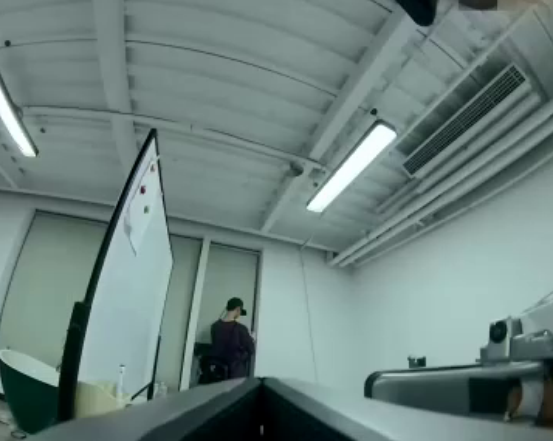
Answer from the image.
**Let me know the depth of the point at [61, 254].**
2.43 m

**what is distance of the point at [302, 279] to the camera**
3.26 m

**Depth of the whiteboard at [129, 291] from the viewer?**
0.64 m

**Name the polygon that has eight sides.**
A polygon with eight sides is called an octagon.

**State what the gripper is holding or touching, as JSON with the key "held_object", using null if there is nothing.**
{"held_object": null}

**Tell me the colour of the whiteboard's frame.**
The whiteboard's frame is black.

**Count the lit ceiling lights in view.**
There are two lit ceiling lights in view.

